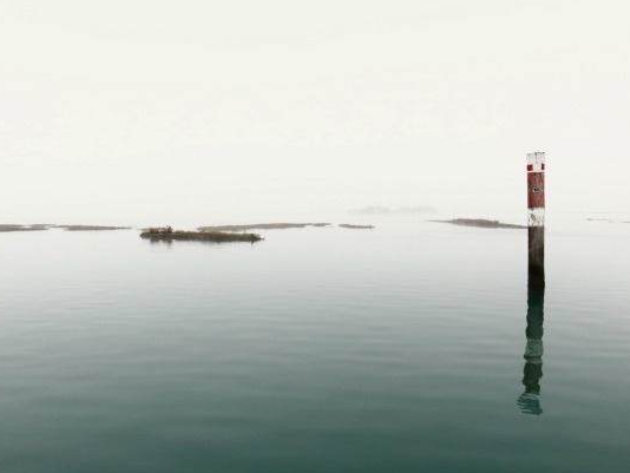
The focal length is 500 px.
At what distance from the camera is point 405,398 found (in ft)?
35.7

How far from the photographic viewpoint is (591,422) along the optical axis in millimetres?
9504

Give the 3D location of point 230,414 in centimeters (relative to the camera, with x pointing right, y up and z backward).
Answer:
(-167, -354, -1002)

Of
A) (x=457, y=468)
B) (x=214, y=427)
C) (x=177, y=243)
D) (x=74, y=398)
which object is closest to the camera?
(x=457, y=468)

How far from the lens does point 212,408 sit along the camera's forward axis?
10341 millimetres

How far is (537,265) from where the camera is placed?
20.9 m

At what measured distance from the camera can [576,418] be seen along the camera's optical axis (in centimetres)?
977

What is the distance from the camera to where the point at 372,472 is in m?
7.77

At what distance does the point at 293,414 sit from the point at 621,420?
633cm

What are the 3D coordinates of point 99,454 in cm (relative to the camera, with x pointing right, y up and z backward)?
(-359, -364, -845)

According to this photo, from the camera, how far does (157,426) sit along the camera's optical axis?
9.52 meters

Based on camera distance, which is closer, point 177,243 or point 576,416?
point 576,416

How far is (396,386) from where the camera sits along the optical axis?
1166 centimetres

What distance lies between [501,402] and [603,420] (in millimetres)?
1861

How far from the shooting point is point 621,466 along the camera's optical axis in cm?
791

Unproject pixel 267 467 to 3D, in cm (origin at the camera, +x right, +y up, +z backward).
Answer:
(-75, -366, -799)

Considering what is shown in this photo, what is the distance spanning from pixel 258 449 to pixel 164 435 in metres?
1.84

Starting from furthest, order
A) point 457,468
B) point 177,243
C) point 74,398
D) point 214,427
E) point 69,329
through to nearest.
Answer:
point 177,243 > point 69,329 > point 74,398 > point 214,427 > point 457,468

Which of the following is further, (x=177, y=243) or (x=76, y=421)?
(x=177, y=243)

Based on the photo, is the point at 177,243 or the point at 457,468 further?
the point at 177,243

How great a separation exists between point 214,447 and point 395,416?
11.6 ft

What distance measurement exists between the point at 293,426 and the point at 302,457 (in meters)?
1.16

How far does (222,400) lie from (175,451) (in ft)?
7.65
